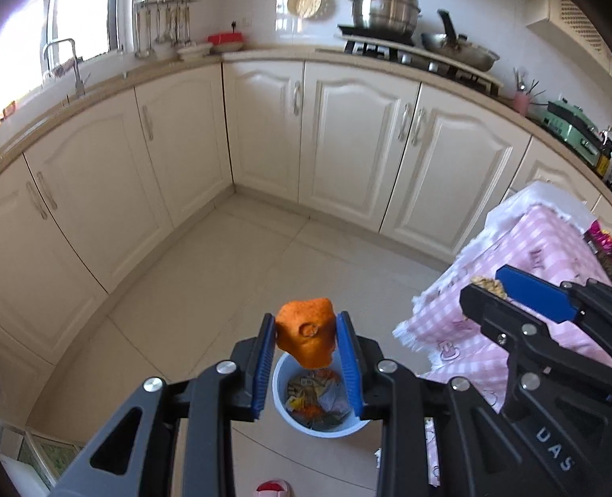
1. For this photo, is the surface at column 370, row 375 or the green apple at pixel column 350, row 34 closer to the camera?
Green apple not visible.
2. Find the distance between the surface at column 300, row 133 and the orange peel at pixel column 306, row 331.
Approximately 94.6 cm.
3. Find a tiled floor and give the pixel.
column 207, row 271
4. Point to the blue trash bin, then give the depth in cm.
column 316, row 424, 53.7 cm
